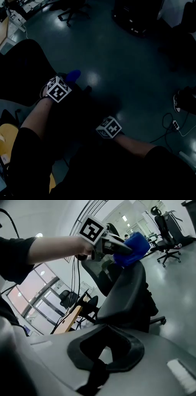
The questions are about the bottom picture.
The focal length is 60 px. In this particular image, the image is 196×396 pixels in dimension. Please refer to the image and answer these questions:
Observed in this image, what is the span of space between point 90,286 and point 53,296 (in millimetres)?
2801

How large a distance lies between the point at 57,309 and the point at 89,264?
434.1 cm

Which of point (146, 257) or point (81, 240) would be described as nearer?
point (81, 240)

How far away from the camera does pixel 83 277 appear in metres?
4.997

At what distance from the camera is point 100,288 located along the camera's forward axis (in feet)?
2.091

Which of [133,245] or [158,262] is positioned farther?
[158,262]

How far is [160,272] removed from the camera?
0.867 meters

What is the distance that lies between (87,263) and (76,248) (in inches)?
17.53

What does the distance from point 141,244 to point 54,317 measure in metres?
4.845

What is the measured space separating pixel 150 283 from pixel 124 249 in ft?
4.149

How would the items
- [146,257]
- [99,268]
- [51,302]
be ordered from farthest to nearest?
1. [51,302]
2. [146,257]
3. [99,268]

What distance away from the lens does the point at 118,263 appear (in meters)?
0.240

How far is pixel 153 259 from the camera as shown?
4.195 ft

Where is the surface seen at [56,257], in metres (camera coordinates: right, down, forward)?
(-0.156, -0.144, 0.184)

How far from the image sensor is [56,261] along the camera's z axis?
3925 millimetres

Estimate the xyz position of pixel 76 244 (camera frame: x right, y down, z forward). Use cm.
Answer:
(-7.8, -17.0, 16.1)

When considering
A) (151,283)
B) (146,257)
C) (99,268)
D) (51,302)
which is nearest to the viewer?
(99,268)

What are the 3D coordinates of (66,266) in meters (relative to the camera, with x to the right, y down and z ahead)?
(-2.491, -2.417, 4.379)

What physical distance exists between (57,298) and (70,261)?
2.836 m

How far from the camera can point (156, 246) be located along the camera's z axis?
65.0cm

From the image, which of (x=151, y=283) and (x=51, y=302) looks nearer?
(x=151, y=283)

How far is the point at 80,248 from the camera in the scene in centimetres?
17.8

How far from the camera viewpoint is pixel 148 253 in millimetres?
1679
